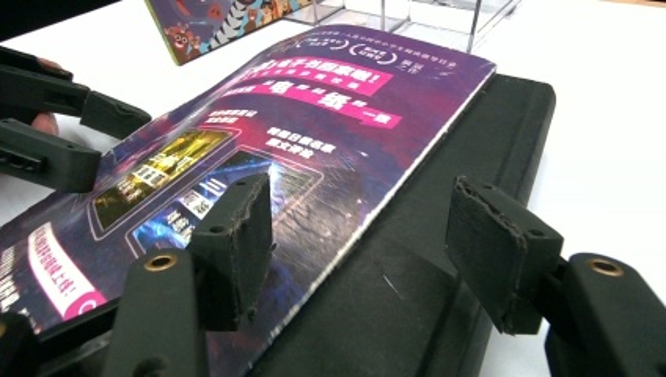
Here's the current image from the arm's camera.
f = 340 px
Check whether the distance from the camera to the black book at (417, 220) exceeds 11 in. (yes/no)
No.
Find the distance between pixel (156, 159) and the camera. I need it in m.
The depth is 0.17 m.
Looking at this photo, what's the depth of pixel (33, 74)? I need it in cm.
That's 20 cm.
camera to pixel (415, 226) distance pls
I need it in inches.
Roughly 5 in from the viewpoint.
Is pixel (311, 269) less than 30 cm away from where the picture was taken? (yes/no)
Yes.
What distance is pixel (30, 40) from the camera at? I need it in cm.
Estimated at 40 cm.
